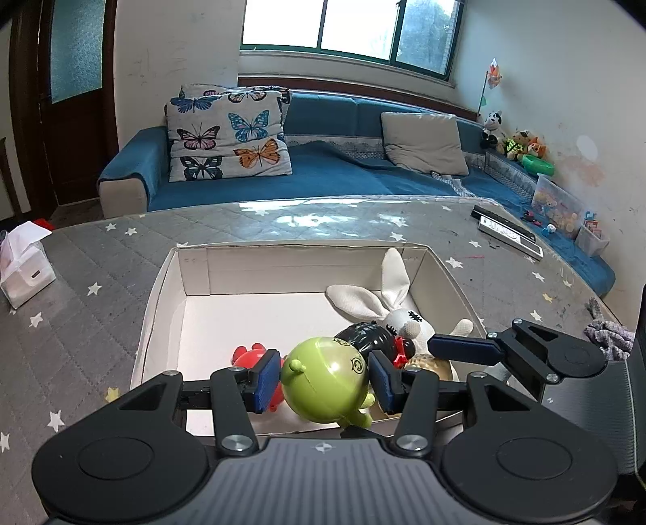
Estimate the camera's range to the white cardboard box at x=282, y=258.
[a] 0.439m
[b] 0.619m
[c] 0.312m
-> c
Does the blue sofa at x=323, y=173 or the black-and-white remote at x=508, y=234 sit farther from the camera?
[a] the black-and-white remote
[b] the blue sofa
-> b
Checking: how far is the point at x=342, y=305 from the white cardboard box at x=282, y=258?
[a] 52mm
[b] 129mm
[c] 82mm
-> c
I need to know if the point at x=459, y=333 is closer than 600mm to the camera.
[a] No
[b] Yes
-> b
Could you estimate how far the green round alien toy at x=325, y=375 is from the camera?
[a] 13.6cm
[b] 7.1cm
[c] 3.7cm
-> a
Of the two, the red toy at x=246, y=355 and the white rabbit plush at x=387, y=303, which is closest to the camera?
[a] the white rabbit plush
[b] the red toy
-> b
